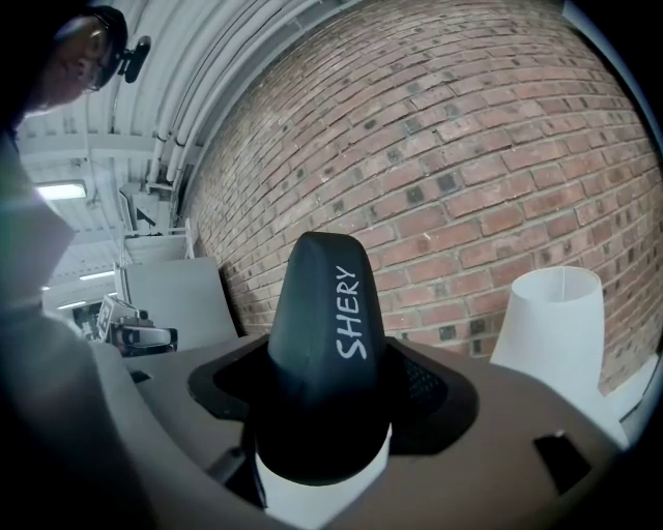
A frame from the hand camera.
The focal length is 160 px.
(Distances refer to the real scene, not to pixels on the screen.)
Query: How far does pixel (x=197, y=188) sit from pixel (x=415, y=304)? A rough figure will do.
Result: about 190 cm
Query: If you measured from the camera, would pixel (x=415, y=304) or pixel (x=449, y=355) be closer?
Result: pixel (x=449, y=355)
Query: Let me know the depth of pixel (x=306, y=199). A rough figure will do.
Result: about 50 cm
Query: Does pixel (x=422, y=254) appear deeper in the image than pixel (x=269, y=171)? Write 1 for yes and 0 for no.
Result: 0
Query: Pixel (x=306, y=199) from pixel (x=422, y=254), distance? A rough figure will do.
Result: about 39 cm
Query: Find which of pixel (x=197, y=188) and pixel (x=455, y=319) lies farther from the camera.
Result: pixel (x=197, y=188)
